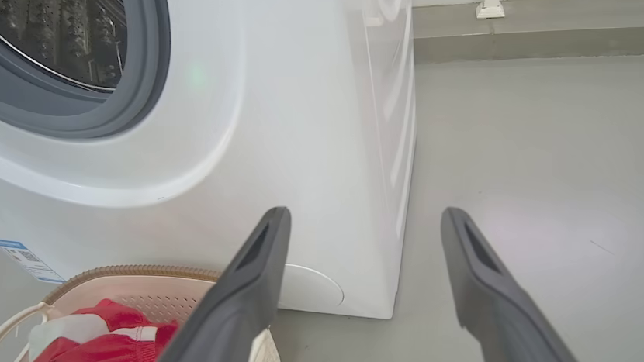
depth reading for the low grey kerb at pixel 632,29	71.8 cm.
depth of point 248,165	31.7 cm.
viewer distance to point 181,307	46.7 cm.
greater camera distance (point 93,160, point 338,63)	Point 93,160.
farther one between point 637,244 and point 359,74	Point 637,244.
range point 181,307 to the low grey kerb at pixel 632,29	98.8 cm.
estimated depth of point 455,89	79.2 cm.
